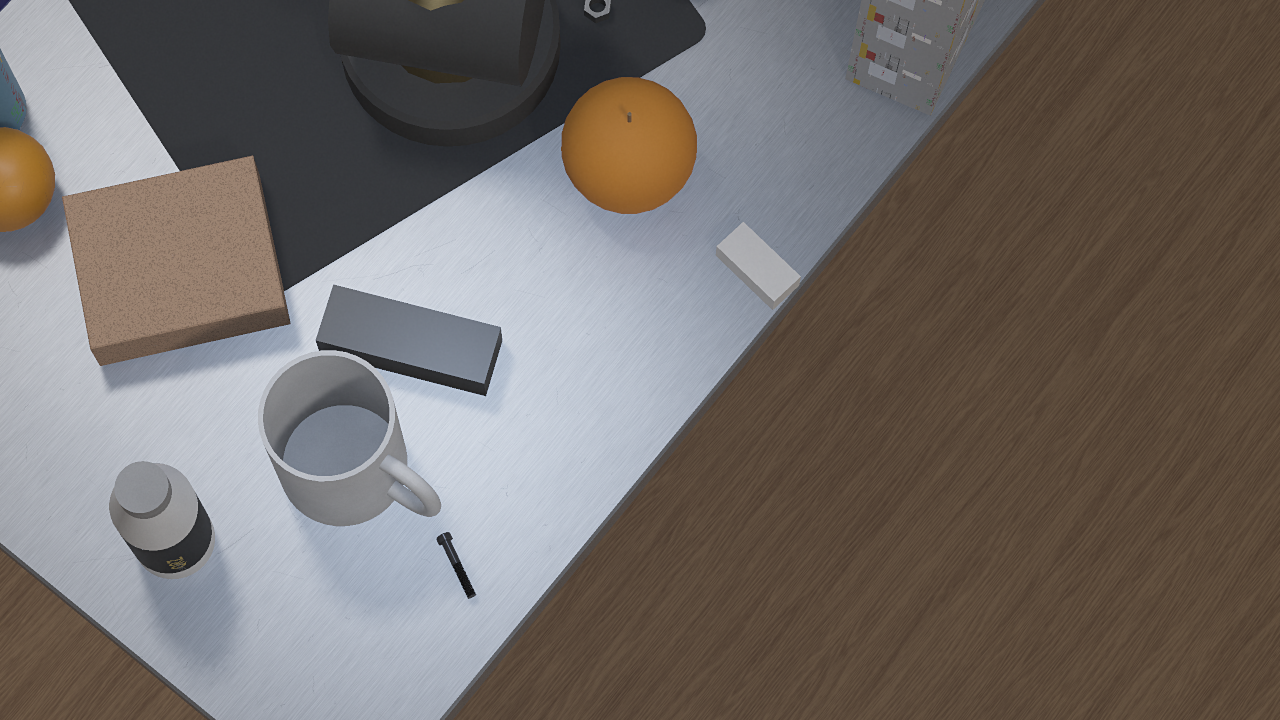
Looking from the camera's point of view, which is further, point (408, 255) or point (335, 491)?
point (408, 255)

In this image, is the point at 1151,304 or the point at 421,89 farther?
the point at 1151,304

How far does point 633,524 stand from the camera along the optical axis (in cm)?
252.8

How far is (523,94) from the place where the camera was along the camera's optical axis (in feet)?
5.408

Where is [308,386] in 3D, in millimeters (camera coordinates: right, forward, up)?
(-195, 1568, -16)

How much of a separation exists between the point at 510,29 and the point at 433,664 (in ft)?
1.235

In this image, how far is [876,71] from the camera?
5.448ft

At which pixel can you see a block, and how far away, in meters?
(411, 339), 1.607 meters

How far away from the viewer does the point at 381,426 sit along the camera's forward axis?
5.292ft

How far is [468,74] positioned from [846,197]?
251 millimetres

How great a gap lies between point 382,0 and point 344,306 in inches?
7.42

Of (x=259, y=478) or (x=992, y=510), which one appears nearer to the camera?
(x=259, y=478)

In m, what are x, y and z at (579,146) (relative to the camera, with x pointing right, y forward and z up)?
(-0.036, 1.606, 0.129)

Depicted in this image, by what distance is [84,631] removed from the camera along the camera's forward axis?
8.169 ft

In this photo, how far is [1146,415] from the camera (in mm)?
2567

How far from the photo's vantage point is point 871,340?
2588 millimetres

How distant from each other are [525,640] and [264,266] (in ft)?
3.101

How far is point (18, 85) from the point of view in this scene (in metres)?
1.657

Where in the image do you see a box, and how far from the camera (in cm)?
(175, 261), 161.1 cm
